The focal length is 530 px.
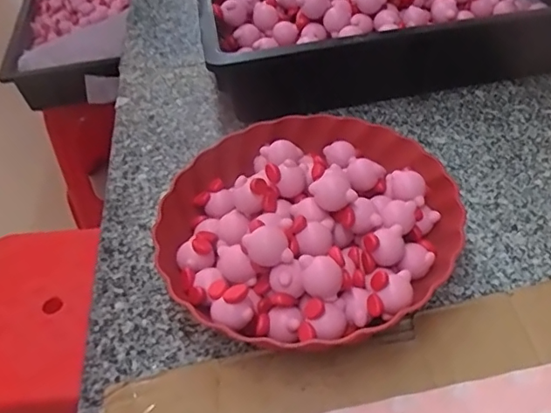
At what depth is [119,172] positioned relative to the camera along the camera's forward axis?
55.7cm

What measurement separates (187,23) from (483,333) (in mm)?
569

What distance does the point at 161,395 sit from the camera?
38.2 centimetres

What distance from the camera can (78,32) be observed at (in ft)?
3.155

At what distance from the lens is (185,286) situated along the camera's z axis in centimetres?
40.5

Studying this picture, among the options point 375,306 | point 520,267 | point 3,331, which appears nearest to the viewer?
point 375,306

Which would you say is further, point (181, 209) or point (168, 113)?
point (168, 113)

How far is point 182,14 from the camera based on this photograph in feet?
2.493

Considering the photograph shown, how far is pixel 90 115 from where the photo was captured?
1141mm

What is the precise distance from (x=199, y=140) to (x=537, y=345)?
385mm

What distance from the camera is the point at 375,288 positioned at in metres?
0.374

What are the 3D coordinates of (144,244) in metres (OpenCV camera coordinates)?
(-0.113, 0.033, 0.486)

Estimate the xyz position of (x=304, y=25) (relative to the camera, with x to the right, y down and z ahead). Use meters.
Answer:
(0.031, -0.195, 0.568)

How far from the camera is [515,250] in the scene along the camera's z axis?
439 mm

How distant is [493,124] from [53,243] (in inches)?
24.94

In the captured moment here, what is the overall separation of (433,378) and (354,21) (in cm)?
37.5

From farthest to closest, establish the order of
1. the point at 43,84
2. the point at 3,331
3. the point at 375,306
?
1. the point at 43,84
2. the point at 3,331
3. the point at 375,306

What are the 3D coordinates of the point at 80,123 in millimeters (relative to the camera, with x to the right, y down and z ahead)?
(-408, -177, 1182)

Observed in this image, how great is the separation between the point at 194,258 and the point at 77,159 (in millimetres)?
1030

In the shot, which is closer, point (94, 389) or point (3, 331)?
point (94, 389)

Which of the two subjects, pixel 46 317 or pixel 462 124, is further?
pixel 46 317

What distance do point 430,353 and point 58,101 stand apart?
0.915m

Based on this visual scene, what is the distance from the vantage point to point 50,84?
99.6cm
